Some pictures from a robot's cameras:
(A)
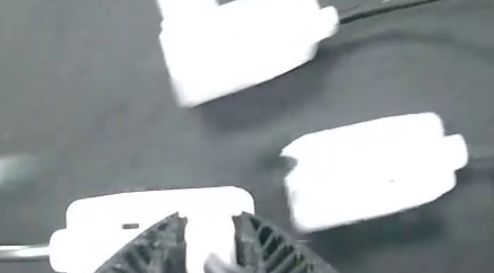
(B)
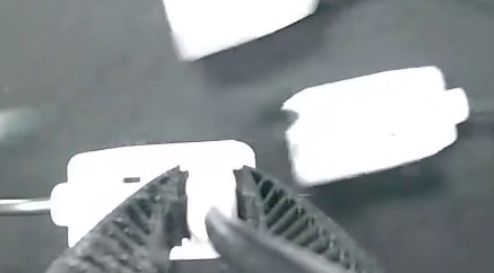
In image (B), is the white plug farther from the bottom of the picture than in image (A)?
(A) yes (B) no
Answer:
A
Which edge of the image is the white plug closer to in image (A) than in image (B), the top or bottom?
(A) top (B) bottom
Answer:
B
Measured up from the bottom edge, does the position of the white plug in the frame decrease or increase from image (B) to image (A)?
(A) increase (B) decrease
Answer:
B
